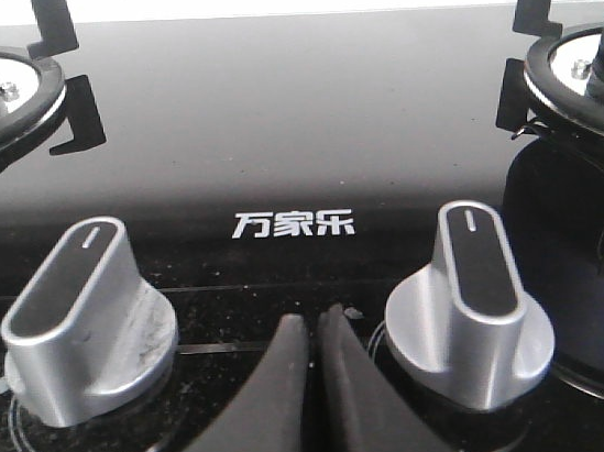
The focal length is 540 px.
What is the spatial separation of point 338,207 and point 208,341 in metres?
0.087

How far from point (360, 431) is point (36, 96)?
1.003 feet

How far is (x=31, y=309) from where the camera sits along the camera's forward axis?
5.24 inches

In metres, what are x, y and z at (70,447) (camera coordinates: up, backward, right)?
(-0.060, -0.152, -0.062)

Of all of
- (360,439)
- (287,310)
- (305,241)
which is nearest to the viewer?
(360,439)

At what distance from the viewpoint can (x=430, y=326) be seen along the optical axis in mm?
150

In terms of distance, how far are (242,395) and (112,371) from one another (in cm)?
7.6

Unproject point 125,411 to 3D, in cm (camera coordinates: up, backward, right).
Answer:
(-5.3, -16.0, -5.0)

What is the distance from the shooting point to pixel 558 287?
0.191 metres

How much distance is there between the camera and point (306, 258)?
21.0cm

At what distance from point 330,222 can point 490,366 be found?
0.345 feet

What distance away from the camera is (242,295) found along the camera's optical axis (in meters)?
0.196

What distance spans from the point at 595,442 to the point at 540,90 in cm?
20.6

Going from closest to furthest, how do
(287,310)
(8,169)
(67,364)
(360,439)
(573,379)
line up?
1. (360,439)
2. (67,364)
3. (573,379)
4. (287,310)
5. (8,169)

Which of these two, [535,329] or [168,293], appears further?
[168,293]

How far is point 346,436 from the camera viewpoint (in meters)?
0.072

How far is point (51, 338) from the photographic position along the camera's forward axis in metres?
0.128

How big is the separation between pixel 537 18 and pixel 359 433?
0.342m

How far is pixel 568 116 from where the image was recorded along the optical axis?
0.898 feet

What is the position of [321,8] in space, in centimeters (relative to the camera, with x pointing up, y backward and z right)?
(21.5, -52.8, 2.0)

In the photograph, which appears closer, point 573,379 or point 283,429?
point 283,429

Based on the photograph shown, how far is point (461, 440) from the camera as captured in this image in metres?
0.148

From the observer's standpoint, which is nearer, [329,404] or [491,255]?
[329,404]
